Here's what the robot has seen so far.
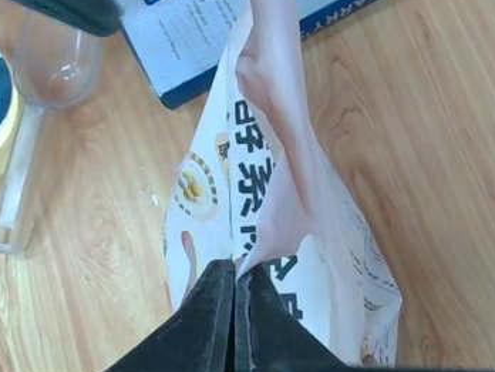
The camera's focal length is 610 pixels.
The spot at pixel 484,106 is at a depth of 43.8 centimetres.
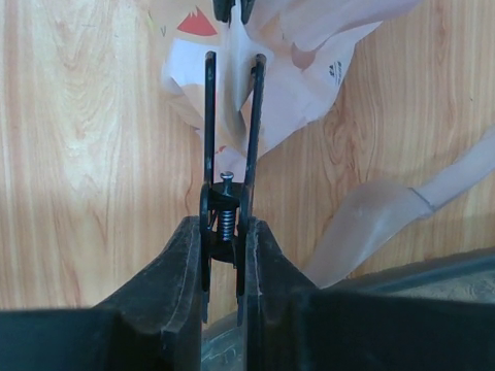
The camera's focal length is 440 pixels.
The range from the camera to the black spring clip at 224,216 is 13.7 centimetres.
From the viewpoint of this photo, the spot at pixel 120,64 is 31.2 centimetres away.
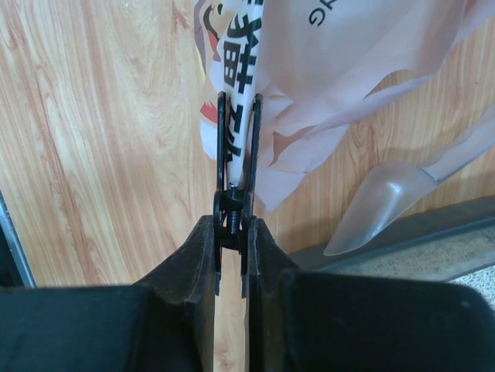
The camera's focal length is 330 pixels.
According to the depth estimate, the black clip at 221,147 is 13.3 centimetres from the camera.
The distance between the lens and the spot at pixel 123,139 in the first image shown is 47.0 centimetres.
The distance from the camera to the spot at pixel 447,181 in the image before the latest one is 32.2 centimetres.
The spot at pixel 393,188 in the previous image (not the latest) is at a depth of 31.5 centimetres.
